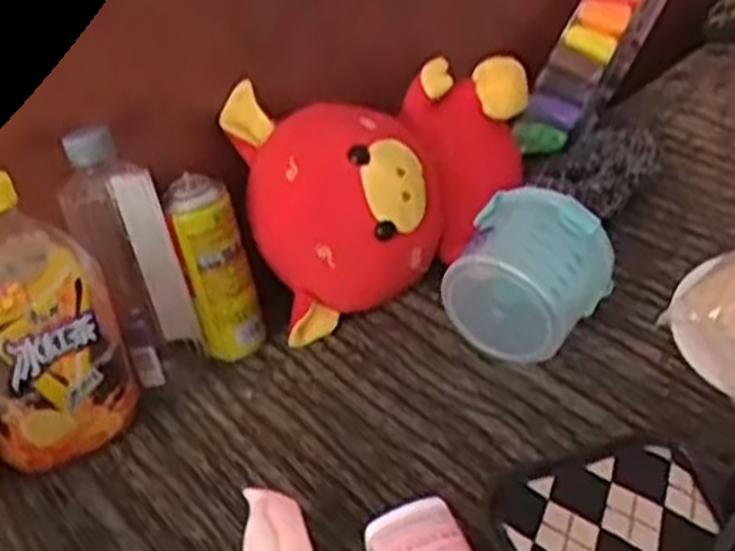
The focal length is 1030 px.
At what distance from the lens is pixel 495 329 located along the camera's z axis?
70.2 cm

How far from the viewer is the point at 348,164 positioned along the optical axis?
732 millimetres

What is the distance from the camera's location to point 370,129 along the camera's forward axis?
0.741 meters

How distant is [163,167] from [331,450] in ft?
0.850

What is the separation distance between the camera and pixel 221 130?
0.777 m

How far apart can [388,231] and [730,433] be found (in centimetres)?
27.1

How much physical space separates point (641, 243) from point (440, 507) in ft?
1.044

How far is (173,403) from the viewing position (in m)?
0.738

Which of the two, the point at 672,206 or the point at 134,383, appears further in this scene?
the point at 672,206

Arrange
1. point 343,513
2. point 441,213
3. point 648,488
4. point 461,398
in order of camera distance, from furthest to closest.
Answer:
point 441,213, point 461,398, point 343,513, point 648,488

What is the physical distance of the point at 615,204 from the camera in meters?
0.812

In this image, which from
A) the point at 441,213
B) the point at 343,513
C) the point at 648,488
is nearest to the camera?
the point at 648,488

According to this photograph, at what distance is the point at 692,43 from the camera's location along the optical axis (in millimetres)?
975

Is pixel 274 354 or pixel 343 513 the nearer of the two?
pixel 343 513

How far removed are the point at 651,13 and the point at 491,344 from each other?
38.5 cm

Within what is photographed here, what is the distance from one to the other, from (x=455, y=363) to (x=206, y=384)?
7.19 inches

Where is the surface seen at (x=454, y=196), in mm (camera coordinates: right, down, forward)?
(68, -62, 800)

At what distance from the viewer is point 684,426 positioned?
0.637 meters

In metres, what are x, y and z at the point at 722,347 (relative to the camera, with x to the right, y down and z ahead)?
(0.230, 0.047, 0.663)

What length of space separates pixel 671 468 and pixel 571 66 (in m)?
0.429

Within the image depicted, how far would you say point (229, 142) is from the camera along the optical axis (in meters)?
0.778

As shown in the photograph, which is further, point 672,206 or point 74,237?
point 672,206

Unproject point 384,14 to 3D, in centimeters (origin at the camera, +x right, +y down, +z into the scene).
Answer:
(1.3, -19.2, 75.8)
